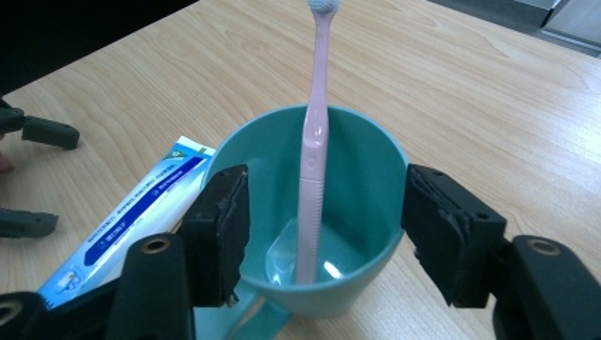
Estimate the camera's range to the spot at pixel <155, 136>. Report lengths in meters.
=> Estimated at 0.292 meters.
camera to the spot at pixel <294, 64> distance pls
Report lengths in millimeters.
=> Its depth is about 330 millimeters.
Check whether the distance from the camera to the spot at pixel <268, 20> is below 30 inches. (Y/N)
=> Y.
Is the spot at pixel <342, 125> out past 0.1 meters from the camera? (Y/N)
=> Y.
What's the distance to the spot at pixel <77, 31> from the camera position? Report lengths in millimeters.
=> 511 millimeters or so.
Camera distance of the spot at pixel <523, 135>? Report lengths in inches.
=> Roughly 9.7 inches from the viewpoint.
